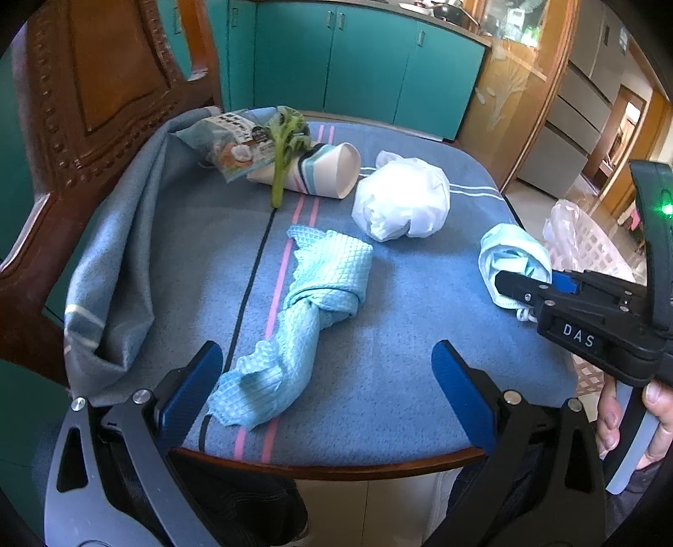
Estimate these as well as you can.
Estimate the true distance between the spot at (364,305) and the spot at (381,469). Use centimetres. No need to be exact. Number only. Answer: 11
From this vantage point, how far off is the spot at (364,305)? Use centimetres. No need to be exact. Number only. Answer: 17
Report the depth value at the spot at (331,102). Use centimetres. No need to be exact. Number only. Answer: 127
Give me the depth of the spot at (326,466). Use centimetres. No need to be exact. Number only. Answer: 10
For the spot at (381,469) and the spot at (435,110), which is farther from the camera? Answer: spot at (435,110)
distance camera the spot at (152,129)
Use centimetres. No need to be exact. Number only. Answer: 17
